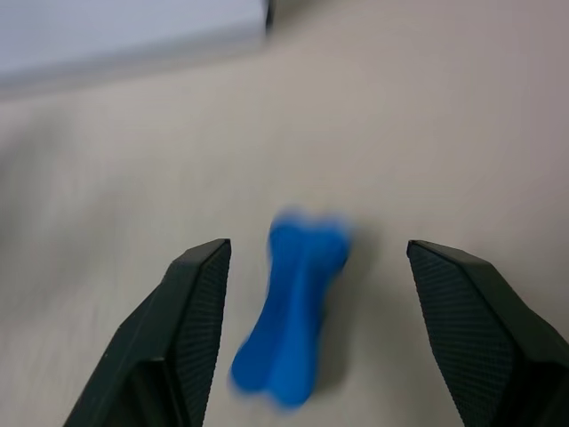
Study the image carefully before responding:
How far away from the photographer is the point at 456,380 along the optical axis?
0.075 m

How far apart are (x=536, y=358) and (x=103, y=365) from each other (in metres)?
0.072

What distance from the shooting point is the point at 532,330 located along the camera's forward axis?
6.1cm

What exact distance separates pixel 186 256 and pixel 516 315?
0.068m

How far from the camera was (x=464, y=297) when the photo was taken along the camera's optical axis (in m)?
0.072

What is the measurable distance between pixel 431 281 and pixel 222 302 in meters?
0.053

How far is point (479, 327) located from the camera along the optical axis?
2.65 inches

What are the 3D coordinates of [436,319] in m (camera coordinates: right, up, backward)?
(0.038, -0.026, -0.085)

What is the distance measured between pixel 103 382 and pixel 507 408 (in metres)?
0.069

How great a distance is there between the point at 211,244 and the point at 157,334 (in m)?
0.037

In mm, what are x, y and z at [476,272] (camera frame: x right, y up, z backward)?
(41, -13, -73)

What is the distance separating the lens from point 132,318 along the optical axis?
0.065 m

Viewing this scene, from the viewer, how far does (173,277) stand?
7.3cm

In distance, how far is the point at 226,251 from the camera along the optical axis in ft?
0.311

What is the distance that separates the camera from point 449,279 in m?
0.079

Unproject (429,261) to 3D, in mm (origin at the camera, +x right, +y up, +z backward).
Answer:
(38, -12, -89)

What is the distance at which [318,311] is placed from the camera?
12.8cm
